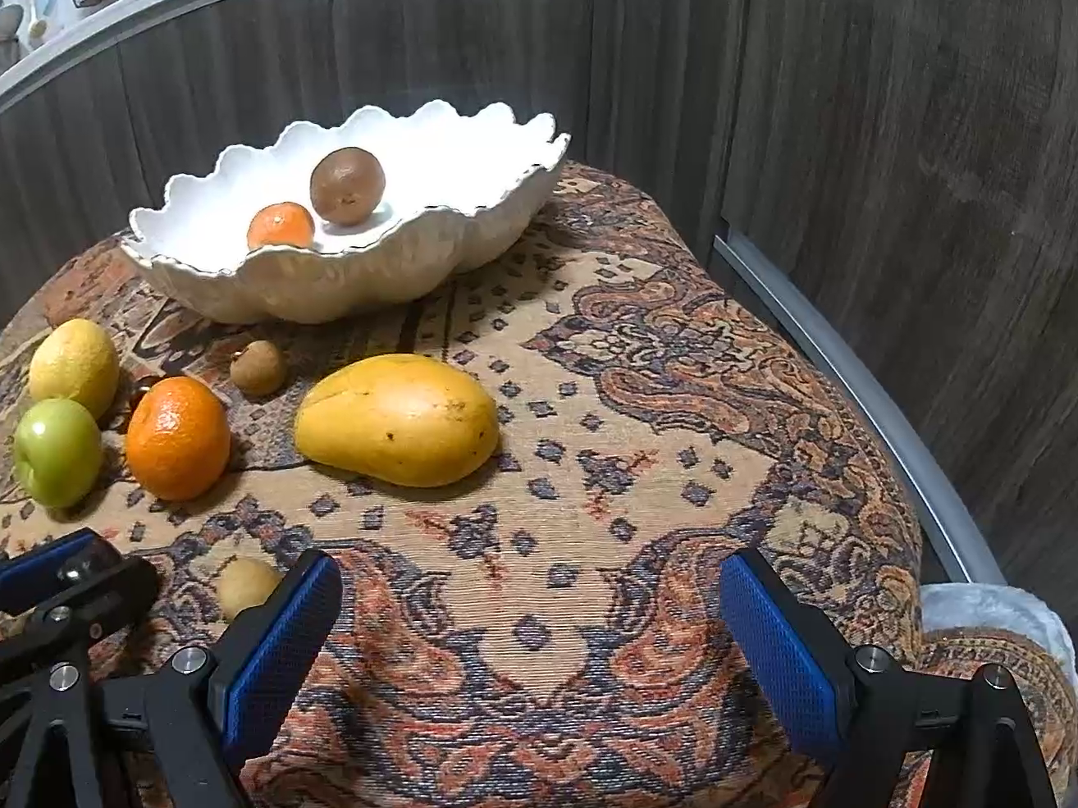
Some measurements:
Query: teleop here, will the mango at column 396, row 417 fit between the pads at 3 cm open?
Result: no
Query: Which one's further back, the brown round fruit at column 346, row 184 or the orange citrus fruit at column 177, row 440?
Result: the brown round fruit
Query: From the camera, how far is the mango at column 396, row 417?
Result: roughly 15.3 cm
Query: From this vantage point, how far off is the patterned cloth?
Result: roughly 11.6 cm
